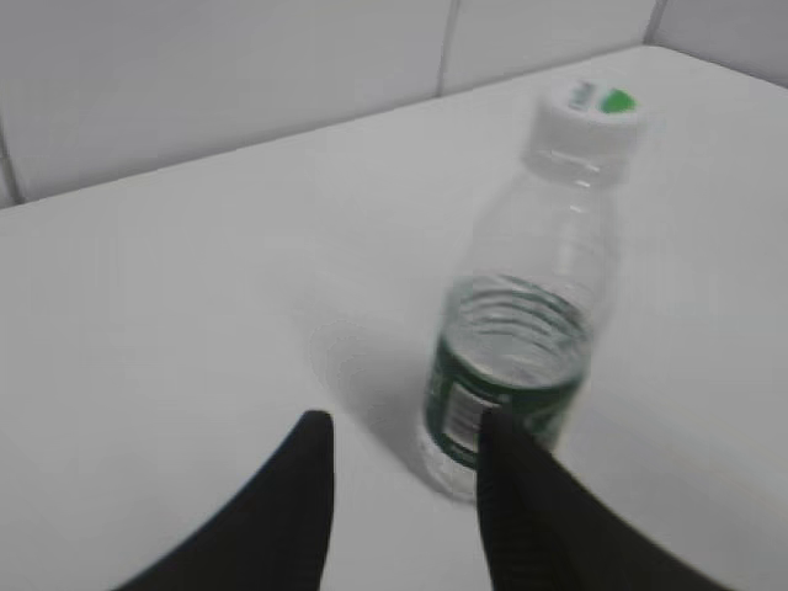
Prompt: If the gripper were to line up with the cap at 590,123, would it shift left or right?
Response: Right.

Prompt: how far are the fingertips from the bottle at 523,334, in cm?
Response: 9.0 cm.

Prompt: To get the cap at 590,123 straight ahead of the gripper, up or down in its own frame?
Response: Up.

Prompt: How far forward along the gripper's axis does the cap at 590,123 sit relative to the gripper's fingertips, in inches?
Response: 2.7 in.

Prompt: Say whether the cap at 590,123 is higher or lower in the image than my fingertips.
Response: Higher.

